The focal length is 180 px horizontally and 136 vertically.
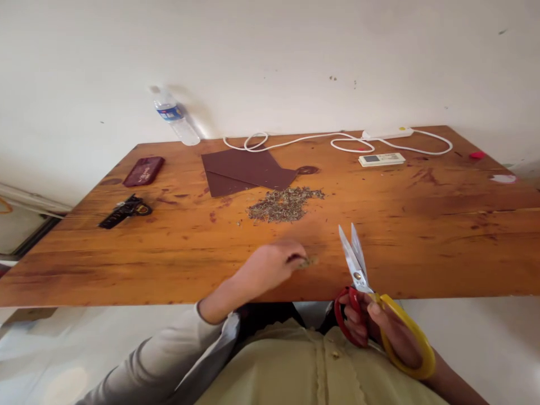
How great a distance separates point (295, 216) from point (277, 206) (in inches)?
2.25

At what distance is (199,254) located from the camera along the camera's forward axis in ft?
1.28

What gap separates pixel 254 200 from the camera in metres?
0.46

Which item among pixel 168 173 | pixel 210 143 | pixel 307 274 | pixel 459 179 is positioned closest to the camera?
pixel 307 274

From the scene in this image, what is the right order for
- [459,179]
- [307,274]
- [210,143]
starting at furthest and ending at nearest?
1. [210,143]
2. [459,179]
3. [307,274]

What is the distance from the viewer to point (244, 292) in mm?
227

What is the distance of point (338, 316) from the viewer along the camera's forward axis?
0.898ft

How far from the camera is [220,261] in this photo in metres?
0.37

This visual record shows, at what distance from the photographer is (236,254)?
1.234 ft

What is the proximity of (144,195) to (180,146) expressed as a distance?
299 millimetres

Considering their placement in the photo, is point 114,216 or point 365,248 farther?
point 114,216

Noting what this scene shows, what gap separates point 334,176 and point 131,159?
0.69m

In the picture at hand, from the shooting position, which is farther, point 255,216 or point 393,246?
point 255,216

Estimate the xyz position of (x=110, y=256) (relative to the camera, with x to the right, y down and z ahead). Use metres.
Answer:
(-0.336, 0.152, 0.423)

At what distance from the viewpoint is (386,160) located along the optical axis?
46.8 centimetres

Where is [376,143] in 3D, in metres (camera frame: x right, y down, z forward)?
(0.356, -0.263, 0.549)

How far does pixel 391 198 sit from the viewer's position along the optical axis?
39.8 centimetres

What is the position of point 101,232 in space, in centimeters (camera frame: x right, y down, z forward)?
(-39.1, 9.4, 47.1)

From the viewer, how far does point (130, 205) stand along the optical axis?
50.3 cm

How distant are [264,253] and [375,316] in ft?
0.56

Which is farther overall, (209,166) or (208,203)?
(209,166)

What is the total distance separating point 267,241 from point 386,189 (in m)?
0.34

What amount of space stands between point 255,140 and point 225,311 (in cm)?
64.2
